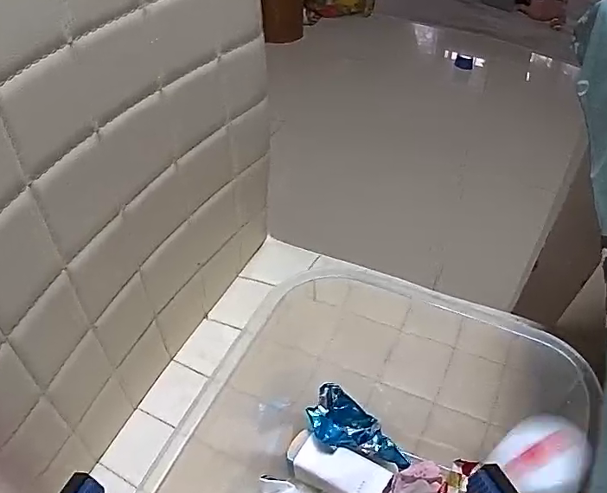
The point at column 285, row 100 lies at roughly 1.787 metres from the camera.
The actual distance between the point at column 550, row 54 and the point at column 285, row 201 is close to 1.755 metres.
The estimated depth of the point at column 285, row 201 from the camera is 1.400 metres.
From where the picture was taken, the point at column 400, row 314 is about 0.353 metres away.
From where the picture was taken, the point at column 550, row 54 is about 2.293 metres away.
The photo places the point at column 301, row 393 at a depth of 0.411 metres.
Seen from the camera, of the point at column 196, row 267 and the point at column 67, row 185 the further one is the point at column 196, row 267.
